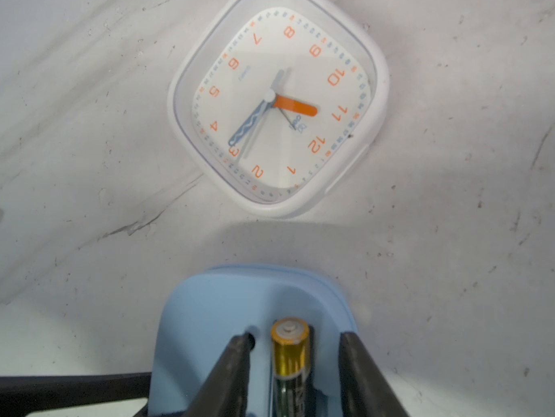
[INFO] fingertip distance (the white square clock seen at 277,99): 98 millimetres
